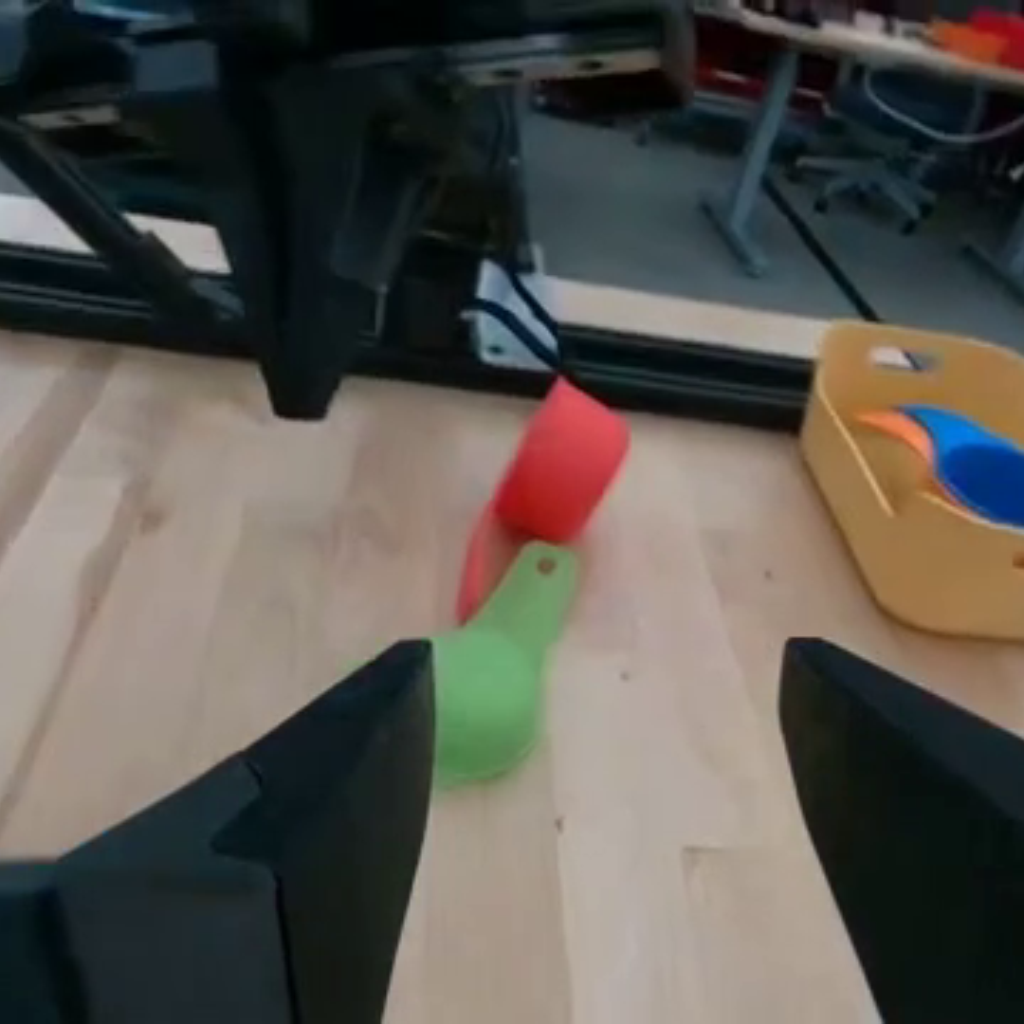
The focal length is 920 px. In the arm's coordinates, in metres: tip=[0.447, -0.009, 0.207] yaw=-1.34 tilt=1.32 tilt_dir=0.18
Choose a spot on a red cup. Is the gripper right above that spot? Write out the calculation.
Red cup: at (567, 459)
Going straight down, the gripper lands: below the picture
Offset right in the picture ≈ 0.037 m
Offset up in the picture ≈ 0.286 m
Picture right, in the arm's axes = (cos(yaw), sin(yaw)) = (cos(-1.34), sin(-1.34)) = (0.229, -0.973)
Picture up, in the arm's axes = (-sin(yaw), cos(yaw)) = (0.973, 0.229)
Move = offset right × picture right + offset up × picture up = 0.037 × (0.229, -0.973) + 0.286 × (0.973, 0.229) = (0.287, 0.029) m
Goal = tip + move = (0.447, -0.009) + (0.287, 0.029) = (0.734, 0.020) m
Distance to move = √(0.287² + 0.029²) = 0.288 m
Lined up (within 0.02 m)? 0.288 ≥ 0.02, so no
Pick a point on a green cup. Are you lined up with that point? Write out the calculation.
Green cup: at (487, 692)
Going straight down, the gripper lands: below the picture
Offset right in the picture ≈ 0.008 m
Offset up in the picture ≈ 0.164 m
Picture right, in the arm's axes = (cos(yaw), sin(yaw)) = (cos(-1.34), sin(-1.34)) = (0.229, -0.973)
Picture up, in the arm's axes = (-sin(yaw), cos(yaw)) = (0.973, 0.229)
Move = offset right × picture right + offset up × picture up = 0.008 × (0.229, -0.973) + 0.164 × (0.973, 0.229) = (0.161, 0.030) m
Goal = tip + move = (0.447, -0.009) + (0.161, 0.030) = (0.608, 0.021) m
Distance to move = √(0.161² + 0.030²) = 0.164 m
Lined up (within 0.02 m)? 0.164 ≥ 0.02, so no
